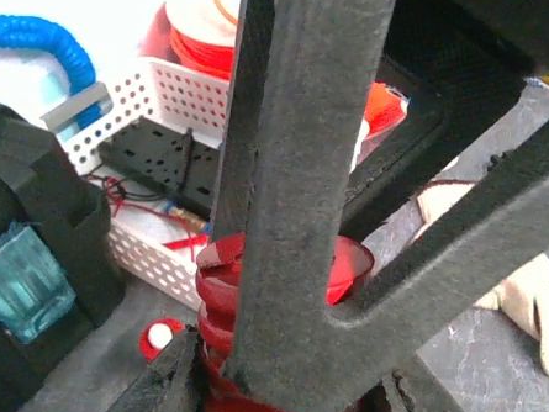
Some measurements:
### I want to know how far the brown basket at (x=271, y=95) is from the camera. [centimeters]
I can't tell, because I don't see any brown basket.

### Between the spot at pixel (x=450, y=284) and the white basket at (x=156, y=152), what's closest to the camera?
The spot at pixel (x=450, y=284).

